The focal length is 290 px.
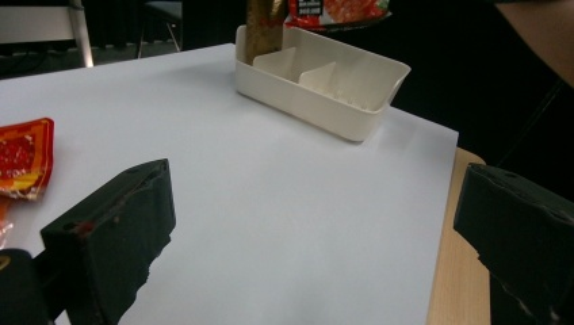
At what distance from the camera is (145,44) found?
2248 millimetres

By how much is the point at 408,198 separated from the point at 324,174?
0.095 metres

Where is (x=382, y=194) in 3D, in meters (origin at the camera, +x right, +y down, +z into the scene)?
(0.103, 0.034, 0.317)

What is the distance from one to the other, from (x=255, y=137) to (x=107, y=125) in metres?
0.160

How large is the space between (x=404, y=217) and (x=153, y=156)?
256 mm

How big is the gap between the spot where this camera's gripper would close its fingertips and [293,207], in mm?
160

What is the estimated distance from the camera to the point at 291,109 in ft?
1.346

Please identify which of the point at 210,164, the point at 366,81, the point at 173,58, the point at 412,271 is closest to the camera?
the point at 412,271

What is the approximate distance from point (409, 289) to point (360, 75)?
0.339m

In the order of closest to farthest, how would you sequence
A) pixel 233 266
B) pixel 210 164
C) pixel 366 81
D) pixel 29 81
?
1. pixel 233 266
2. pixel 210 164
3. pixel 29 81
4. pixel 366 81

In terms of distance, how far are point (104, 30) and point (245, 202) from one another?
2.330 m

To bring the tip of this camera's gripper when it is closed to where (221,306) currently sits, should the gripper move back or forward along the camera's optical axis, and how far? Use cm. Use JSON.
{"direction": "forward", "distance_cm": 7.0}

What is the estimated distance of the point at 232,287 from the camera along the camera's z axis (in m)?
0.195

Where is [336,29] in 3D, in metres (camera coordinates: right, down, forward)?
(0.062, -0.169, 0.370)

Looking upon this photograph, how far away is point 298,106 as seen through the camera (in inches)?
15.86

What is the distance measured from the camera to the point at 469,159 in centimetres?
44.8

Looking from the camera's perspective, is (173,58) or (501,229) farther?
(173,58)

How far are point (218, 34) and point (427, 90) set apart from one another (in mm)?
1060

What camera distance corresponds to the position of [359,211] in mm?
285

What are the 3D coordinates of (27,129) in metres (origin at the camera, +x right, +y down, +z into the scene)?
(-0.220, -0.028, 0.247)

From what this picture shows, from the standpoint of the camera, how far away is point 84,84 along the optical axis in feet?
1.231

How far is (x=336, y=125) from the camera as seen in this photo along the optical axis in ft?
1.277

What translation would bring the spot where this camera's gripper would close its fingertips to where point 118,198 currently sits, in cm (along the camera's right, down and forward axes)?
(-4.8, 0.1, -4.7)

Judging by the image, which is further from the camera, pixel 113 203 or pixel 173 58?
pixel 173 58

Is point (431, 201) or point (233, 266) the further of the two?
point (431, 201)

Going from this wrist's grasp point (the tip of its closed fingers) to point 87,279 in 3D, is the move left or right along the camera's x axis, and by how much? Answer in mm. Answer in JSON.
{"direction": "left", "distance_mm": 48}

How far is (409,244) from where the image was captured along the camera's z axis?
263 mm
